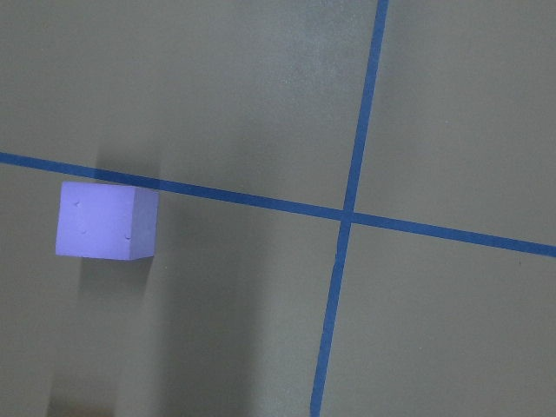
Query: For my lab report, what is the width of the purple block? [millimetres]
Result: roughly 79 millimetres
